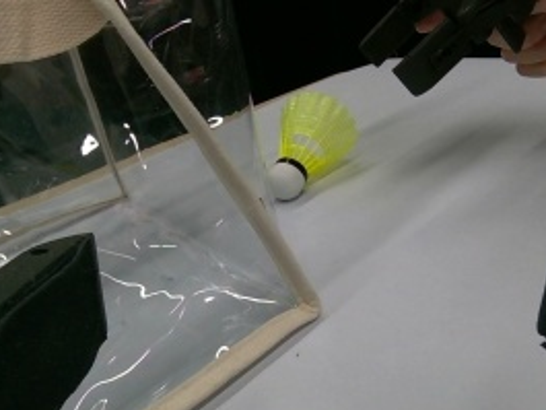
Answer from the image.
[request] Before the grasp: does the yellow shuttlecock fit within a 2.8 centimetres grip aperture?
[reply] No.
